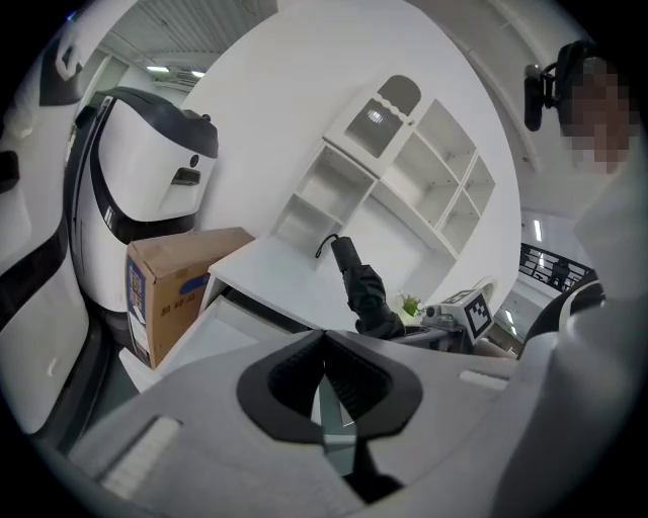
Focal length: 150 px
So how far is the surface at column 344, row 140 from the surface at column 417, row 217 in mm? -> 513 mm.
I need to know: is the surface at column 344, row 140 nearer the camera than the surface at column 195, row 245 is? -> Nope.
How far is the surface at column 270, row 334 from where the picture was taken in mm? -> 443 mm.
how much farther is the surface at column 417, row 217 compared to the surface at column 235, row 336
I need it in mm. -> 300 mm.
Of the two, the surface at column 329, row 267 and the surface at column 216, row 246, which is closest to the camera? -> The surface at column 216, row 246.
